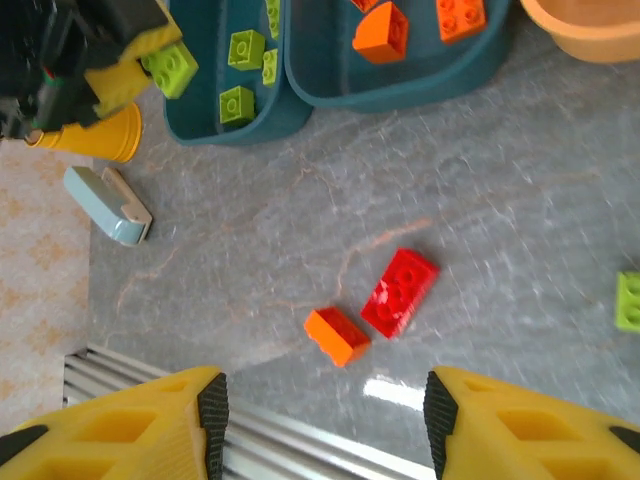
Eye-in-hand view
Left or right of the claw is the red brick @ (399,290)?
Right
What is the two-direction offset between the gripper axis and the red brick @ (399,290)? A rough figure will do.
0.06 m right; 0.09 m down
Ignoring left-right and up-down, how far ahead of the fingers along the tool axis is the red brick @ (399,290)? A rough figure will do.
0.18 m
